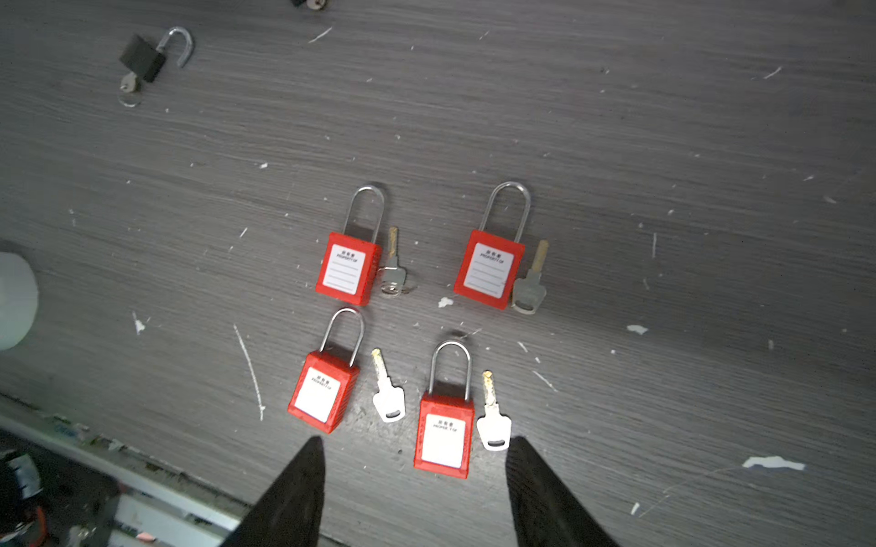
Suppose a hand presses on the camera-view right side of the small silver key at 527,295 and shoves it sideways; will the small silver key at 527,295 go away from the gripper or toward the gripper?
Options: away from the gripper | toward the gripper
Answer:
toward the gripper
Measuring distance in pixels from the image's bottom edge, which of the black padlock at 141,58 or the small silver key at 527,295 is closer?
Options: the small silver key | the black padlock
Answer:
the small silver key
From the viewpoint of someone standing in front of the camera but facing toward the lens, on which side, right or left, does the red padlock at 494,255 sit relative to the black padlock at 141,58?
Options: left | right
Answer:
left
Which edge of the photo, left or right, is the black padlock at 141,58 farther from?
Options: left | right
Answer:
right
